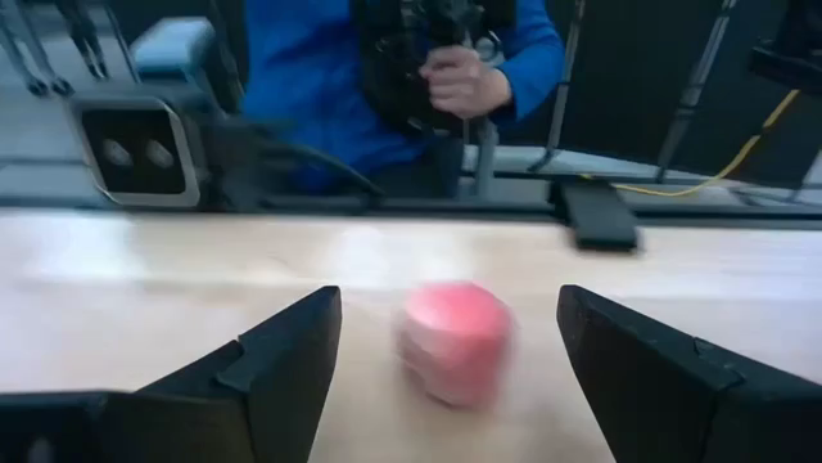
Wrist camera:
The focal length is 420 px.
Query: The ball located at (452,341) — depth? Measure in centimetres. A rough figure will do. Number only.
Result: 10
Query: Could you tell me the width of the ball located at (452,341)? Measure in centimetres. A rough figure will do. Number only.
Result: 3
